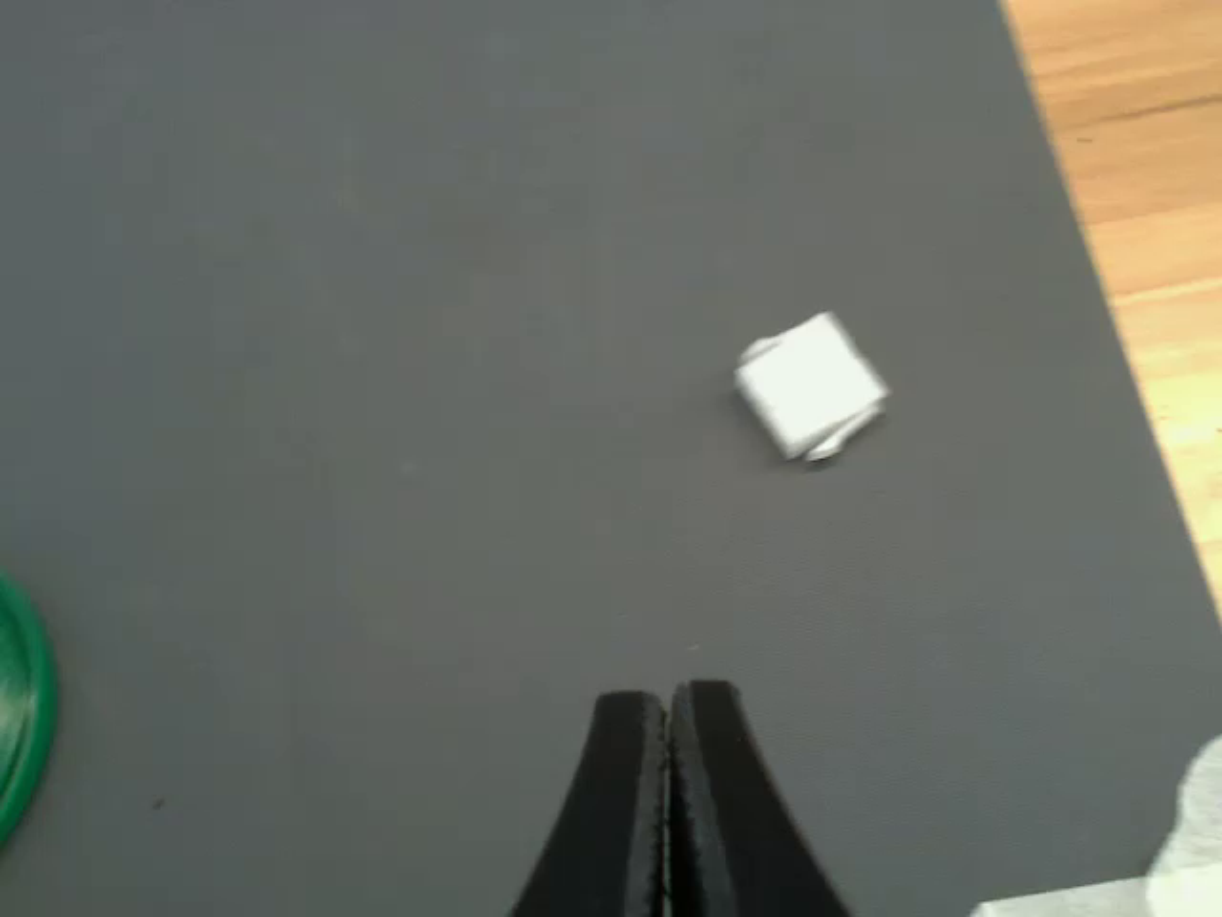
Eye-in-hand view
the terminal seen at (812, 384) depth from viewpoint: 26 cm
the terminal seen at (812, 384) physical width: 3 cm
